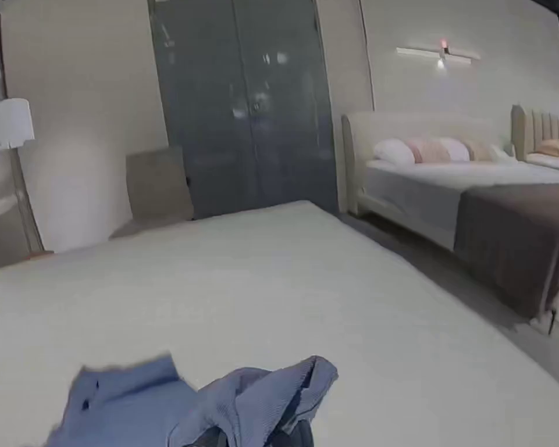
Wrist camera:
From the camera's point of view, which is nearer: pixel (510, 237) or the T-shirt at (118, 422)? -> The T-shirt at (118, 422)
